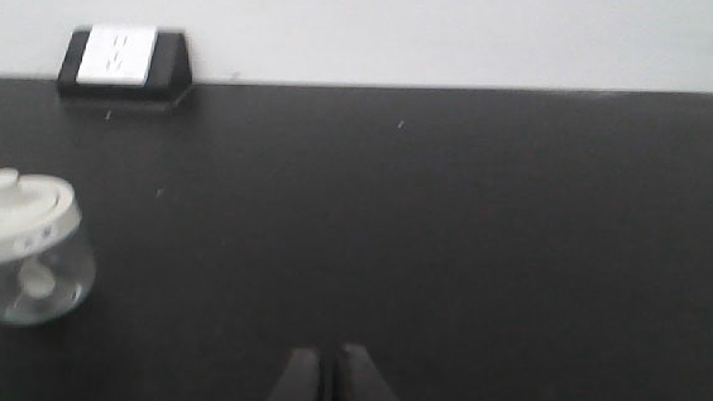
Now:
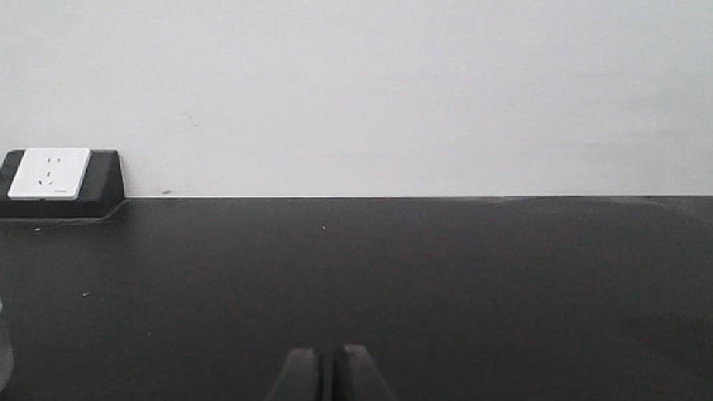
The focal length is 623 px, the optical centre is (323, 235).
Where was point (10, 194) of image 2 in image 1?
[79, 77]
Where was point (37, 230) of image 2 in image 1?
[108, 117]
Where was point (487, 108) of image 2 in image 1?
out of view
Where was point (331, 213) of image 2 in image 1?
[408, 106]
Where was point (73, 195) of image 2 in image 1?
[142, 80]
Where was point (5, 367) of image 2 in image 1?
[89, 274]
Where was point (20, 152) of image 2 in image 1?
[86, 32]
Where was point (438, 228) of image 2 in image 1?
[524, 128]
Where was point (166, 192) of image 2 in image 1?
[235, 74]
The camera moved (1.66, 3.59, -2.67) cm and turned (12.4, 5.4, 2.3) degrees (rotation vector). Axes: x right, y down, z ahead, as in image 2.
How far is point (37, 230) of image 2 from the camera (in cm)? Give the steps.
Same point in image 1: (108, 117)
Lens distortion: small
Corrected for the turn = (108, 117) rotated by (-12.4, -5.4, -2.3) degrees = (42, 261)
Disparity in y = 261 - 230 = 31 px
Pixels from centre = 261 - 235 = 26 px
Depth = (focal length * move down - pixels from centre * move ahead) / disparity = (623 * 3.59 - 26 * (-2.67)) / 31 = (2236.57 - (-69.42)) / 31 = 2305.99 / 31 = 74.4 cm
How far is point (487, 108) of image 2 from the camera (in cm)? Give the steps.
Same point in image 1: out of view, so can't triangulate
Depth ~ 83.6 cm
